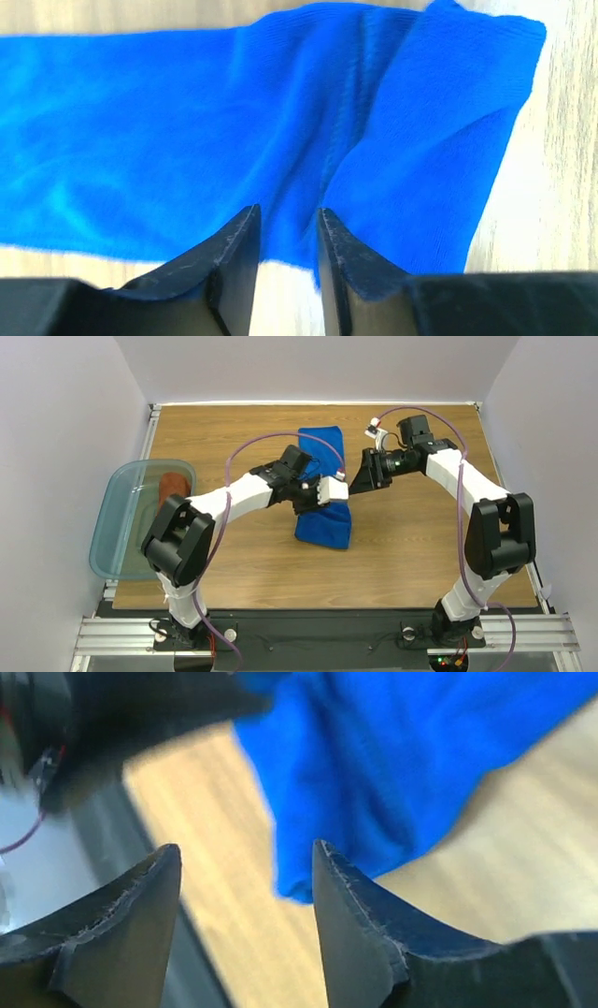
Before grasping the blue towel @ (x=449, y=682), should you move the gripper right? -> yes
Project the fingertip-to-blue towel @ (x=449, y=682) vector onto the approach axis: how long is it? A rough figure will do. Reply in plain English. -> Around 0.11 m to go.
